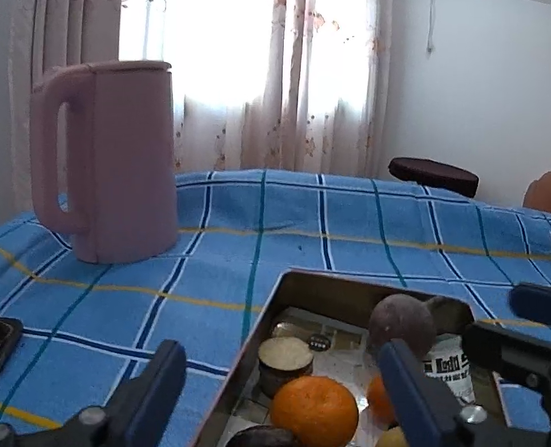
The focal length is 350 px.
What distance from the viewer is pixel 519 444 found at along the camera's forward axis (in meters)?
0.054

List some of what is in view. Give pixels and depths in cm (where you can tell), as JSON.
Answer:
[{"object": "pink kettle", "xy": [104, 163], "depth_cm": 31.8}, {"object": "metal tray", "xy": [262, 325]}, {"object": "purple round fruit", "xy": [402, 322], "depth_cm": 21.3}]

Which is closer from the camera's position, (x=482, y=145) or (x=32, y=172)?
(x=32, y=172)

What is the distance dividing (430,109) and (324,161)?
1.097 m

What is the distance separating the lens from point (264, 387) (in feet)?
0.637

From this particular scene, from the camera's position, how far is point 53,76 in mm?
243

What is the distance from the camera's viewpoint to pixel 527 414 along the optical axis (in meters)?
0.172

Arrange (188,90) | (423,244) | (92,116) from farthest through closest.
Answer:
(188,90) → (423,244) → (92,116)

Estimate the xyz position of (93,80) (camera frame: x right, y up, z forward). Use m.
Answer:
(-0.172, 0.141, 0.282)

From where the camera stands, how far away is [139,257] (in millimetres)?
361

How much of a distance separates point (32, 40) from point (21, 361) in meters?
0.798

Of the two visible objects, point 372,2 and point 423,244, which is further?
point 372,2

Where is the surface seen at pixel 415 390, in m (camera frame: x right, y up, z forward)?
(0.036, -0.042, 0.076)

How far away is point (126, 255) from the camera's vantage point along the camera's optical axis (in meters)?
0.352

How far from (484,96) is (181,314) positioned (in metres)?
2.601

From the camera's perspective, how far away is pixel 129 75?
30.1 cm

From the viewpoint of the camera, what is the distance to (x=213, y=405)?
0.138 m

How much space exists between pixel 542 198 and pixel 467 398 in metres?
1.813
